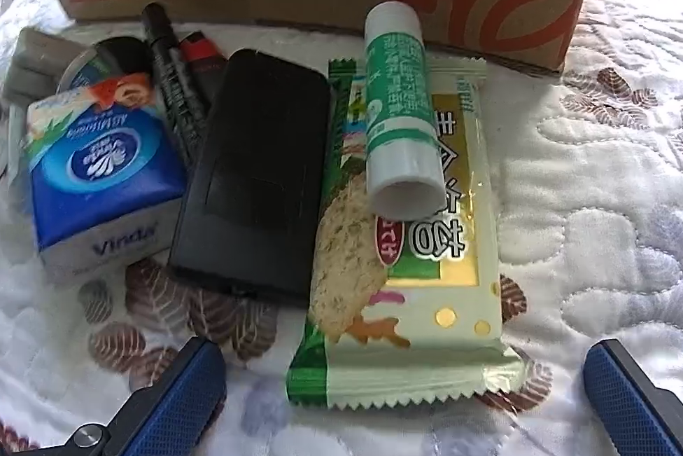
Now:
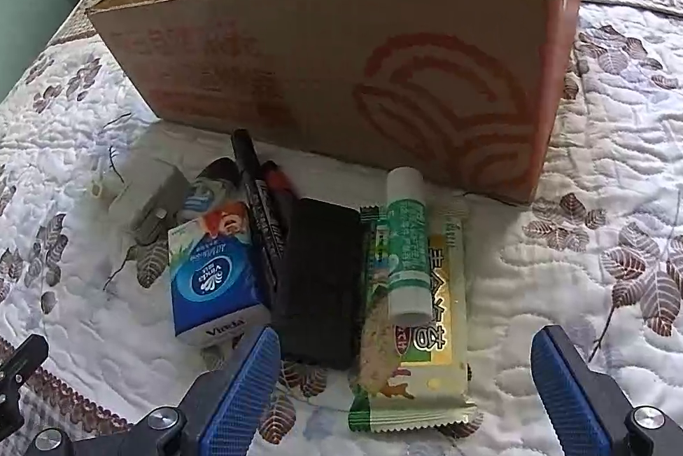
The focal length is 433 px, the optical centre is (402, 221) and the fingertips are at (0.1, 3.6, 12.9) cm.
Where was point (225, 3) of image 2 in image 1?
out of view
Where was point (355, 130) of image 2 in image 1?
out of view
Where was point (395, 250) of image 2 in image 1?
[376, 95]
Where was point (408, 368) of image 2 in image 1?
[399, 291]
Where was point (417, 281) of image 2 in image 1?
[415, 133]
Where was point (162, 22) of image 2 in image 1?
out of view
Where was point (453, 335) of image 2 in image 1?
[478, 239]
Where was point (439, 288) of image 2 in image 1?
[451, 164]
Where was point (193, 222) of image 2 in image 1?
[73, 93]
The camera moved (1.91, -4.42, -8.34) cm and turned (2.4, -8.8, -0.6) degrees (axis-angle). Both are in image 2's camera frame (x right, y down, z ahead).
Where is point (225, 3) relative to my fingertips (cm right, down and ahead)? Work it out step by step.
Same point in image 1: out of view, so can't triangulate
Estimated depth ≈ 18.8 cm
Right of the camera ≈ -9.0 cm
Down from the camera ≈ -11.2 cm
From the fingertips = (right, down, depth) - fingertips = (-9.0, -11.2, 18.8) - (0.1, 3.6, 12.9) = (-9.1, -14.8, 5.9) cm
Would closing now pinch that exact spot? no
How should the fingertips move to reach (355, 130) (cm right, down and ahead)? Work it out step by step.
Same point in image 1: out of view, so can't triangulate
Estimated depth ≈ 24.2 cm
Right of the camera = (x - centre x) * depth / focal length = (355 - 402) * 24.2 / 433 = -2.6 cm
Down from the camera = (y - centre y) * depth / focal length = (130 - 221) * 24.2 / 433 = -5.1 cm
From the fingertips = (right, down, depth) - fingertips = (-2.6, -5.1, 24.2) - (0.1, 3.6, 12.9) = (-2.7, -8.7, 11.3) cm
Would closing now pinch that exact spot? no
